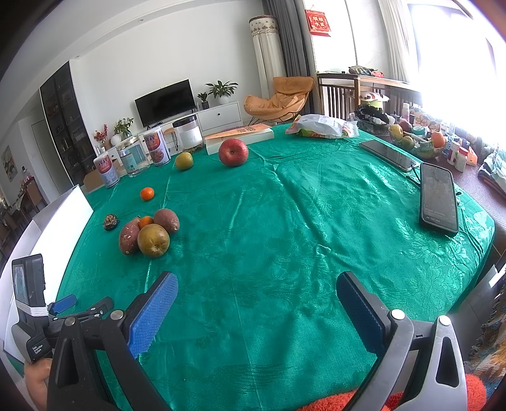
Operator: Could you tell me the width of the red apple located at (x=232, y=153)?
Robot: 2.7 inches
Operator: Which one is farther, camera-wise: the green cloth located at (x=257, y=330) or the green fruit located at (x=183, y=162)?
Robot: The green fruit
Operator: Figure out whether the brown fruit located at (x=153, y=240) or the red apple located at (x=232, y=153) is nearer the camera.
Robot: The brown fruit
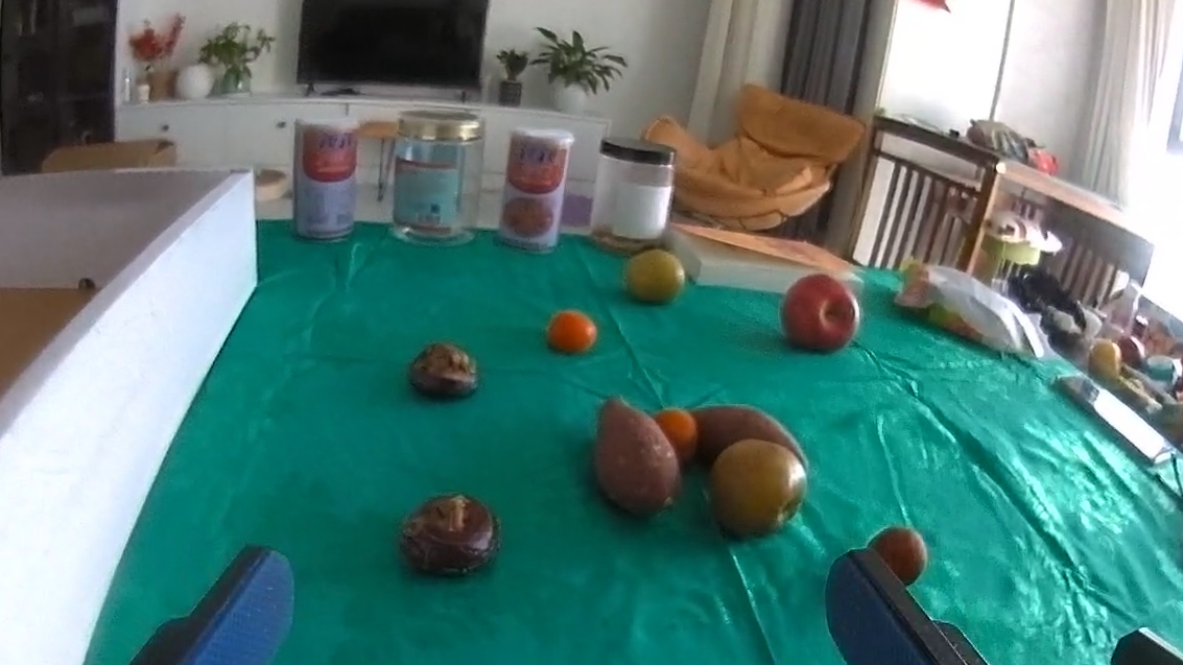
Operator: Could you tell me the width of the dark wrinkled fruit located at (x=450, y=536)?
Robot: 1.7 inches
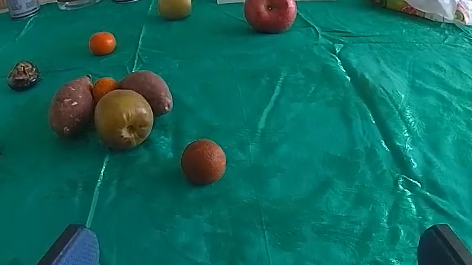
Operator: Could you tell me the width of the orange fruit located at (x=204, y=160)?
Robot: 1.3 inches
